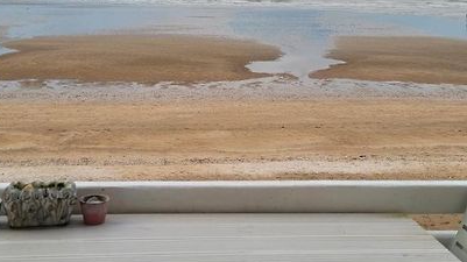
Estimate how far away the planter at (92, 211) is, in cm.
329.5
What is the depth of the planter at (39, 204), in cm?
322.9
